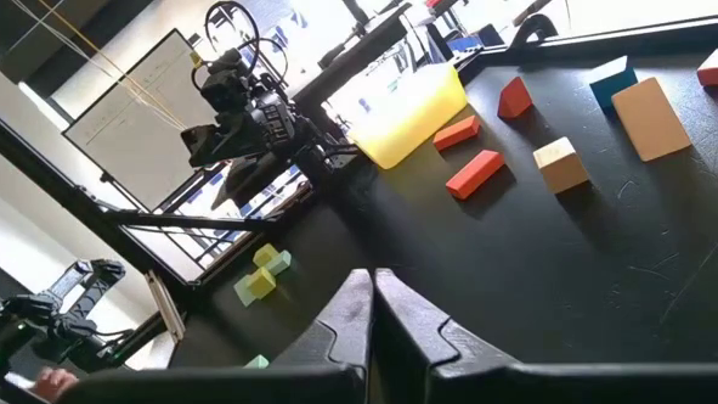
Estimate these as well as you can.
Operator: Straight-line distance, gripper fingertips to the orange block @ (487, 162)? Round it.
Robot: Approx. 35 cm.
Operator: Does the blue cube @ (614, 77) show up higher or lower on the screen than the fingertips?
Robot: Higher.
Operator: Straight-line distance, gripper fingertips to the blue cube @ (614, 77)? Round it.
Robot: Approx. 38 cm.
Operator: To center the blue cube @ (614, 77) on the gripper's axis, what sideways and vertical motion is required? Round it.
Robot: Right 24 cm; up 5 cm.
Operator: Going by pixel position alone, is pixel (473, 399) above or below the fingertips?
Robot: Below.
